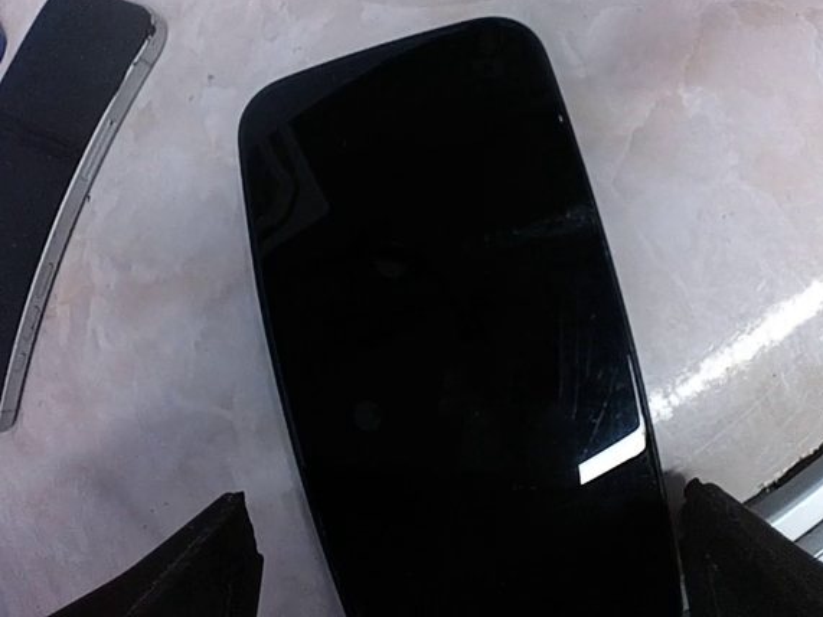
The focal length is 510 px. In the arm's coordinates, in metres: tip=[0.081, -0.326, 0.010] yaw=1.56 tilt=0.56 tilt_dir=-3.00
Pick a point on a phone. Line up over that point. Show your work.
Phone: at (459, 375)
Going straight down, the gripper lands at: (468, 523)
Error right in the image: about -0.001 m
Error up in the image: about 0.031 m
Image right, in the arm's axes = (cos(yaw), sin(yaw)) = (cos(1.56), sin(1.56)) = (0.011, 1.000)
Image up, in the arm's axes = (-sin(yaw), cos(yaw)) = (-1.000, 0.011)
Move = error right * image right + error up * image up = -0.001 * (0.011, 1.000) + 0.031 * (-1.000, 0.011) = (-0.031, -0.001) m
Goal = tip + move = (0.081, -0.326) + (-0.031, -0.001) = (0.050, -0.327) m
Distance to move = sqrt((-0.031)^2 + (-0.001)^2) = 0.031 m
Lined up to begin with (within 0.02 m)? 0.031 >= 0.02, so no
